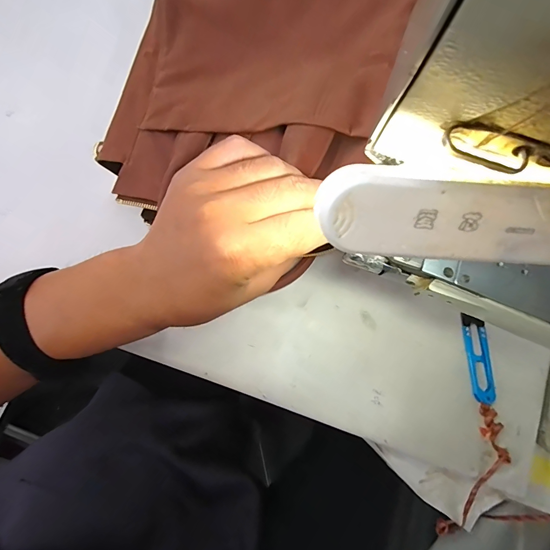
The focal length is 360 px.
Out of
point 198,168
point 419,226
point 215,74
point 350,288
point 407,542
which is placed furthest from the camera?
point 407,542

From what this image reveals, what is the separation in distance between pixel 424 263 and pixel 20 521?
1.571 ft

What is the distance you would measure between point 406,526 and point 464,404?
0.773m

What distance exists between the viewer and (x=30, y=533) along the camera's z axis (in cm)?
36.9

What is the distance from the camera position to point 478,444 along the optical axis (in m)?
0.324

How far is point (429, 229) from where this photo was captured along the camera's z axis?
0.101m

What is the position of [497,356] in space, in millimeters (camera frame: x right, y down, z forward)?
(212, 78, 344)

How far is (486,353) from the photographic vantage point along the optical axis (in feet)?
1.115

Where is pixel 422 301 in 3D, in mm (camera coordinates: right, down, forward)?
(143, 25, 350)

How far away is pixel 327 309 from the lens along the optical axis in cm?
35.2

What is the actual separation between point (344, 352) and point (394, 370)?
50 mm

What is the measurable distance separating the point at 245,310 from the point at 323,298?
0.257 ft

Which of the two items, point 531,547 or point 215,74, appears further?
point 531,547

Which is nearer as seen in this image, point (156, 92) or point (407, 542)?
point (156, 92)

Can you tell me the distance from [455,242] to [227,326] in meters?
0.268

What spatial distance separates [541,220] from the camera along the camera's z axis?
10.2cm

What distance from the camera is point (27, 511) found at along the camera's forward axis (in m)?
0.382

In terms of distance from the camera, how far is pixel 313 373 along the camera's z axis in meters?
0.334

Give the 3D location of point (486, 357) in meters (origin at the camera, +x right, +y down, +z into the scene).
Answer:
(0.199, 0.077, 0.339)

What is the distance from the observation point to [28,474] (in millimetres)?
400

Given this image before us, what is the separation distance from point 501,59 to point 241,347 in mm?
305

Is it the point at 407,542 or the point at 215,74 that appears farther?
the point at 407,542

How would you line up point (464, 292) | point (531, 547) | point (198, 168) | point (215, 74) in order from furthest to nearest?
point (531, 547)
point (215, 74)
point (464, 292)
point (198, 168)
